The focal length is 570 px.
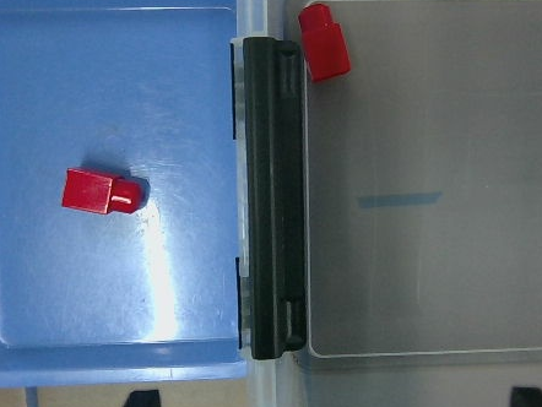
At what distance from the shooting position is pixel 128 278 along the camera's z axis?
0.495 meters

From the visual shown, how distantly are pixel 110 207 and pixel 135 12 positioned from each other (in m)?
0.162

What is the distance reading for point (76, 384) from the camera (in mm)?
480

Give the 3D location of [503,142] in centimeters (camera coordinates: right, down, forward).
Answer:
(20.1, -5.2, 48.0)

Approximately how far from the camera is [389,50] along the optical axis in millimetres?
472

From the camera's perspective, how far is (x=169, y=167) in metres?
0.485

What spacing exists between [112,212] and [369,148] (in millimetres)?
226

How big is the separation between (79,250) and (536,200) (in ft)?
1.303

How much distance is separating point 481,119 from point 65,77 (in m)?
0.352

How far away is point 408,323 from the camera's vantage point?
49.9 centimetres

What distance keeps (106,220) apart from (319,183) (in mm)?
184

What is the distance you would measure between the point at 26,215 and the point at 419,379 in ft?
1.214

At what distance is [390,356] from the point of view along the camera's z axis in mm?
503

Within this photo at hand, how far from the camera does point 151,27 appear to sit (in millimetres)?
472

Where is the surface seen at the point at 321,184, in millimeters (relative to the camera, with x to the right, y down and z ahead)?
(44, -16, 485)

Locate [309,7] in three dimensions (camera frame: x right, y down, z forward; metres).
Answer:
(0.031, -0.155, 0.444)

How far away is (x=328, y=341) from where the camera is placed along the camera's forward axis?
501 millimetres

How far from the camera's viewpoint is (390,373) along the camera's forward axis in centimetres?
50.5
